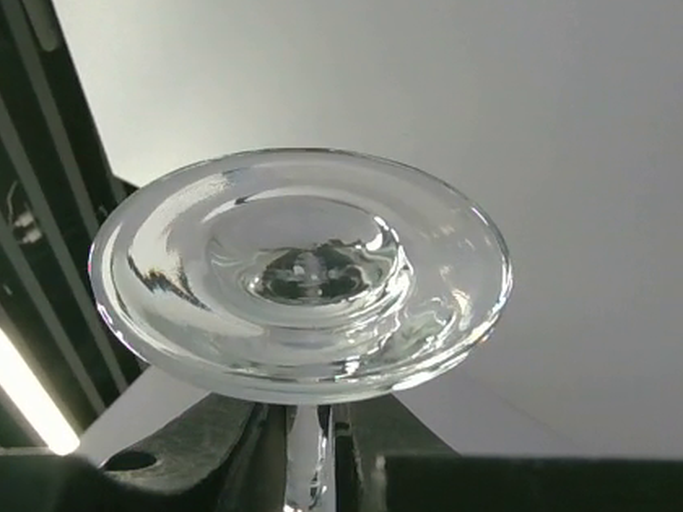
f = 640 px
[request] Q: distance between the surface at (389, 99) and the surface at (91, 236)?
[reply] 2.109 m
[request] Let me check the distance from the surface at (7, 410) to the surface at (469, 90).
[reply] 2.622 m
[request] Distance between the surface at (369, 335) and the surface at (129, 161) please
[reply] 1.020 m
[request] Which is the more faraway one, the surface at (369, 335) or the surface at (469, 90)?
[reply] the surface at (469, 90)
